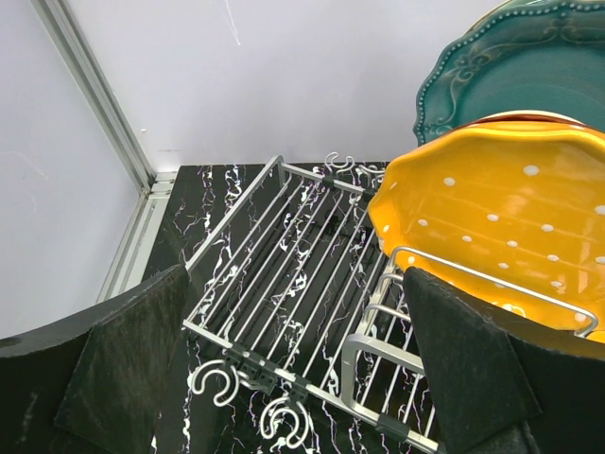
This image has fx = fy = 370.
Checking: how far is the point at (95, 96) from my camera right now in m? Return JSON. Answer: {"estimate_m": 0.568}
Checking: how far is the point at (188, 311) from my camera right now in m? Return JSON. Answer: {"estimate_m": 0.526}
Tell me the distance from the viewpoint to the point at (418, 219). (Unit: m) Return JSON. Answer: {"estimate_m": 0.283}
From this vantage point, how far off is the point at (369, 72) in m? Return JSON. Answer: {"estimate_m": 0.559}
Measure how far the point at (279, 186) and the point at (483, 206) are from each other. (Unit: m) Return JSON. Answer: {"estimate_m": 0.464}
